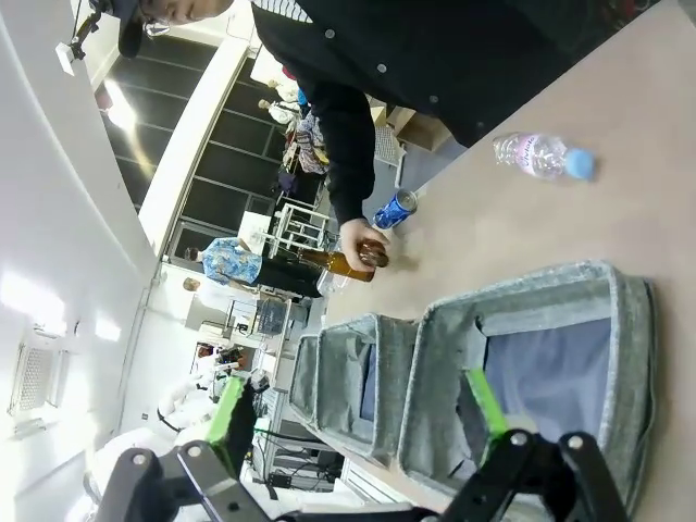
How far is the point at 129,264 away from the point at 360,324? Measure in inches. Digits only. 191.7
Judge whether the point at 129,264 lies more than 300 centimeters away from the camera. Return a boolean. true
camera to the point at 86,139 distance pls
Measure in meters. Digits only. 2.502
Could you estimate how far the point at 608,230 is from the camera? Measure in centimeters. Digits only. 34.0
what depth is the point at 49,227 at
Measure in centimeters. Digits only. 229.2
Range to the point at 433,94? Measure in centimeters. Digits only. 61.1
